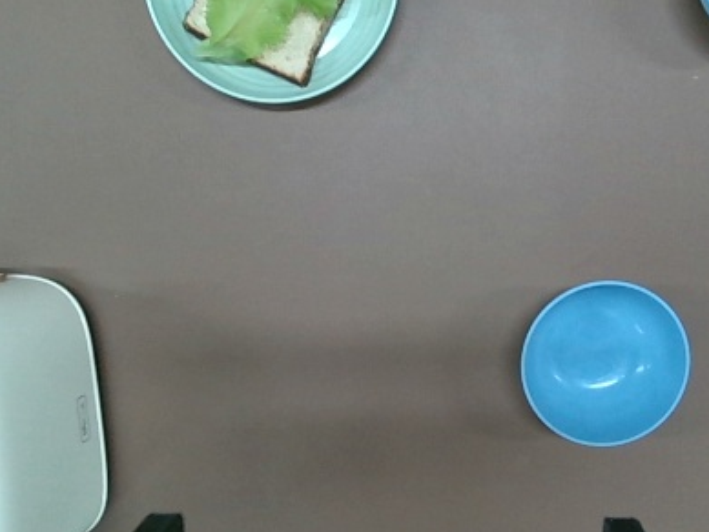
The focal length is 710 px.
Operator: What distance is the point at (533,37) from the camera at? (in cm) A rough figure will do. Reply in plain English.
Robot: The point at (533,37) has a depth from the camera of 57cm.
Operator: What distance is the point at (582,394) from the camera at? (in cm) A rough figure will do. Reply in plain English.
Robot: The point at (582,394) has a depth from the camera of 58cm.
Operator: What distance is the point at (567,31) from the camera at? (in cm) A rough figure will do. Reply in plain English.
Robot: The point at (567,31) has a depth from the camera of 56cm.
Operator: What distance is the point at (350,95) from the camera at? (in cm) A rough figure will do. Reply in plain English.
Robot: The point at (350,95) has a depth from the camera of 59cm.
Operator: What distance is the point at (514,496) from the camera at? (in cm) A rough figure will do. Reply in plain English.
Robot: The point at (514,496) has a depth from the camera of 61cm.
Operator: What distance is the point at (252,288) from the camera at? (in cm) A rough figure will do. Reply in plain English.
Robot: The point at (252,288) has a depth from the camera of 62cm.
